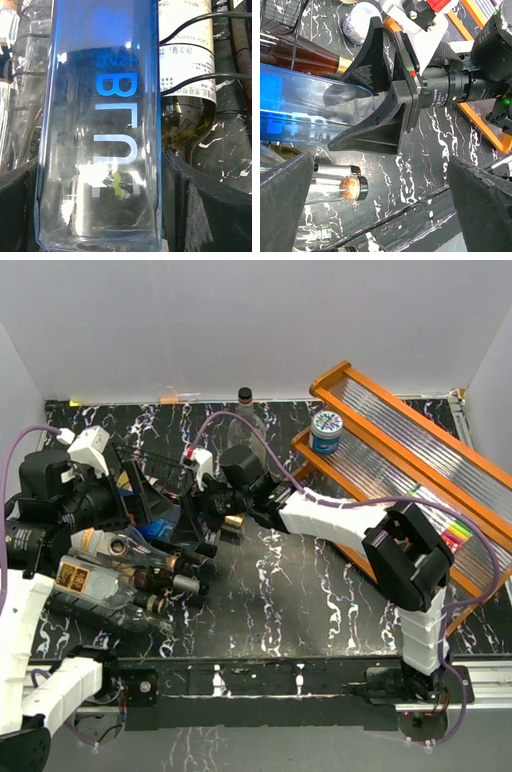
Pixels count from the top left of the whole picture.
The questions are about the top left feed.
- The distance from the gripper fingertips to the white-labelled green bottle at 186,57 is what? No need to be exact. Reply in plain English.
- The distance from the fingertips to the white-labelled green bottle at 186,57 is 11 centimeters.
